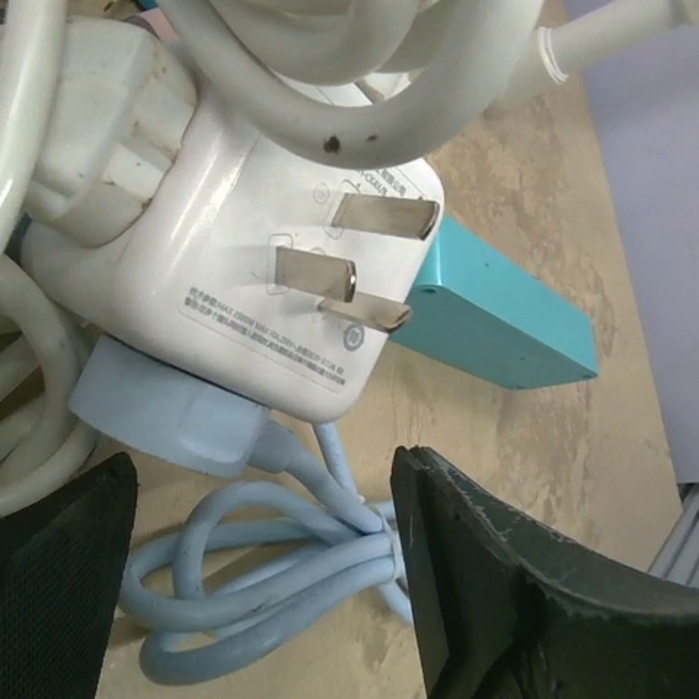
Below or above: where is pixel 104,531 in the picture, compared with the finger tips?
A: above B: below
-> B: below
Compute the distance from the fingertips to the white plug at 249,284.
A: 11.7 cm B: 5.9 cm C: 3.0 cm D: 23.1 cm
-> B: 5.9 cm
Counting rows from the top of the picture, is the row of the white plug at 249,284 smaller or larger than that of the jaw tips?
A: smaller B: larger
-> A: smaller
